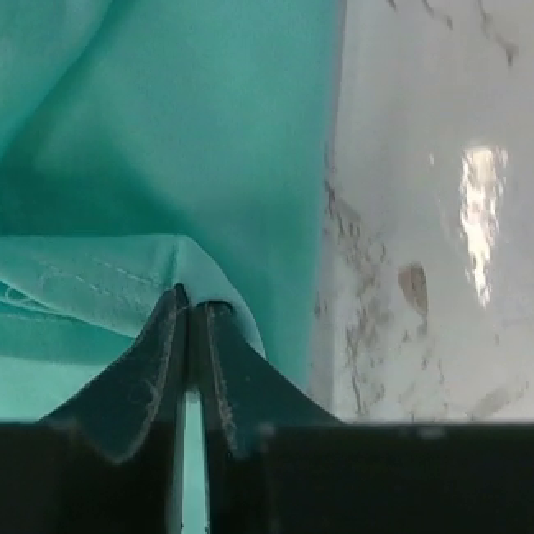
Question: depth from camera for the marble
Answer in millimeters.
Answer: 158 mm.

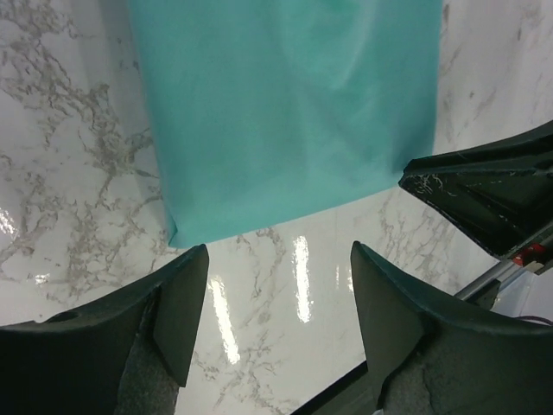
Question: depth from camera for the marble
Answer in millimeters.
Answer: 177 mm.

